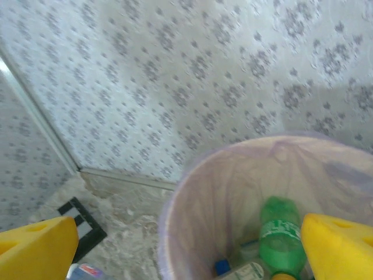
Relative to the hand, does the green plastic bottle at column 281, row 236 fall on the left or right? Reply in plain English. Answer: The side of the gripper that the green plastic bottle at column 281, row 236 is on is the right.
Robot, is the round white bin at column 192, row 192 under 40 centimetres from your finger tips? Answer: yes
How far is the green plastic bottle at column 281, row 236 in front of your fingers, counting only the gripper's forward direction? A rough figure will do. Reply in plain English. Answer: The forward distance from the fingertips along the tool axis to the green plastic bottle at column 281, row 236 is 6 inches.
